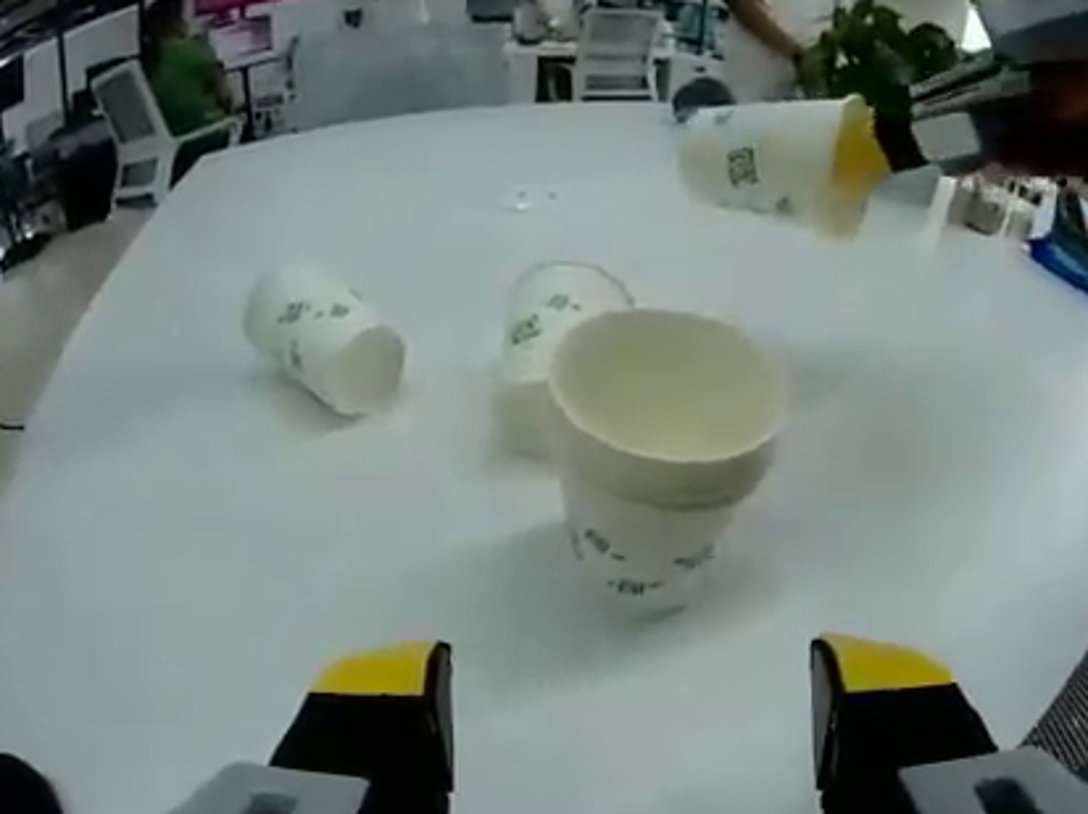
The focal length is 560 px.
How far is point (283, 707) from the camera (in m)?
0.155
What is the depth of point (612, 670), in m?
0.191
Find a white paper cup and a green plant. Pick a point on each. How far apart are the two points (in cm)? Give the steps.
White paper cup: at (662, 399), depth ≈ 18.4 cm
Green plant: at (868, 56), depth ≈ 63.6 cm
Offset in the image plane ≈ 57.5 cm
Depth offset = 63.6 − 18.4 = 45.2 cm
Total distance = √(offset in the image plane² + depth offset²) = √(57.5² + 45.2²) = 73.1 cm
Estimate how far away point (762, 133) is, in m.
0.255
